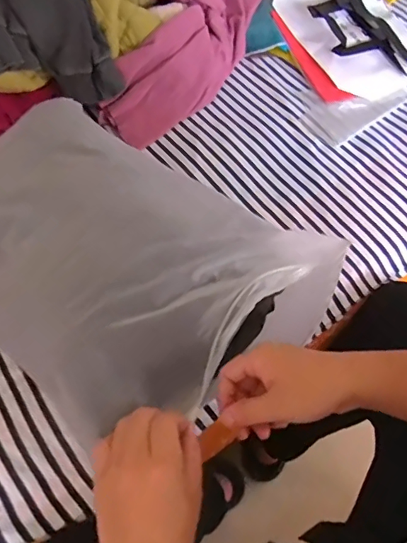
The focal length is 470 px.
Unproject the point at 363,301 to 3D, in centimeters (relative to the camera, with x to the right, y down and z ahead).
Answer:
(23.5, 4.3, 68.5)

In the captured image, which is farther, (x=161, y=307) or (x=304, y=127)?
(x=304, y=127)

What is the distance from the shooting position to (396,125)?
31.93 inches

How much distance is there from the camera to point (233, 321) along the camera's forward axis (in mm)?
481

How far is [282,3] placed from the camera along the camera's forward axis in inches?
35.64

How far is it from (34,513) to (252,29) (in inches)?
34.42

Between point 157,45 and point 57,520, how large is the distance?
2.254 feet

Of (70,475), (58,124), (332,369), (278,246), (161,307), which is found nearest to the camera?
(332,369)

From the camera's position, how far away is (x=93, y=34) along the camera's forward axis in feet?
2.47

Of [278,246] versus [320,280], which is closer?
[278,246]

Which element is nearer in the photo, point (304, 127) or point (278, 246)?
point (278, 246)

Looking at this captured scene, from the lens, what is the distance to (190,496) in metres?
0.41

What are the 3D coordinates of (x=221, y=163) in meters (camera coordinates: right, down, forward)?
(0.031, -0.185, 0.791)

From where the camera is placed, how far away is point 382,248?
2.320 ft

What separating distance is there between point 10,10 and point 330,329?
674 millimetres

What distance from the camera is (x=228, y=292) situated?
0.48 metres

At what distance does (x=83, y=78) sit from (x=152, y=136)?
5.85 inches

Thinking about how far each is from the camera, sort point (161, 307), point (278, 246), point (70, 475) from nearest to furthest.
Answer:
point (161, 307)
point (278, 246)
point (70, 475)

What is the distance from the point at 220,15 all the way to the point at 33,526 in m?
0.85

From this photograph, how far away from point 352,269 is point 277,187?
0.18 m

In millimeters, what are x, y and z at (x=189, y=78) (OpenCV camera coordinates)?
(-25, -344, 814)

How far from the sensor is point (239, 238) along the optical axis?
1.675 ft

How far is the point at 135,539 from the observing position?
381mm
